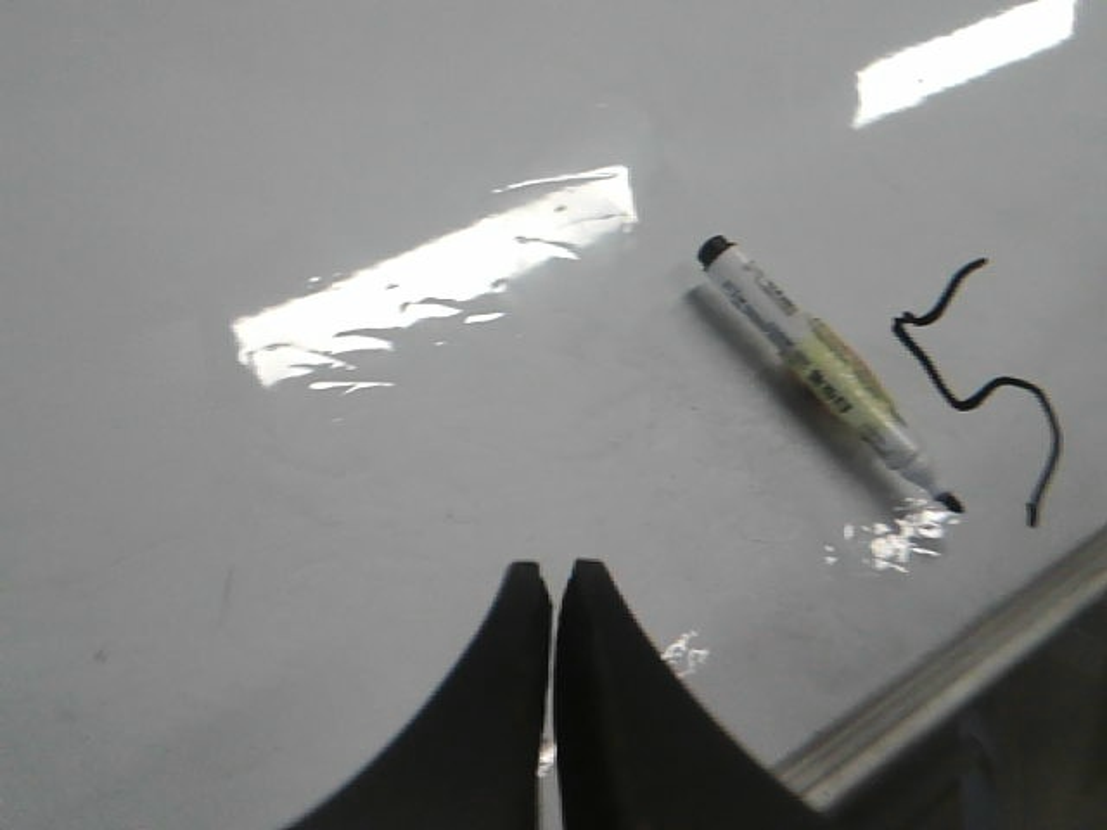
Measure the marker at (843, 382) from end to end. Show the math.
Real span ≈ 11.5 cm
Endpoints: (704, 243), (933, 472)
Apparent span = √((933 - 704)² + (472 - 243)²) = 324 px
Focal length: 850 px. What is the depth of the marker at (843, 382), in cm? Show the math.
Depth = focal length · real span / apparent span = 850 · 11.5 / 324 = 30.2 cm
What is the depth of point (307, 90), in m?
0.322
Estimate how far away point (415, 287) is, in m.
0.302
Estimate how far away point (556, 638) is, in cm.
9.9
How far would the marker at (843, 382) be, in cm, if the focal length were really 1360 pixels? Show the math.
Depth = focal length · real span / apparent span = 1360 · 11.5 / 324 = 48.3 cm
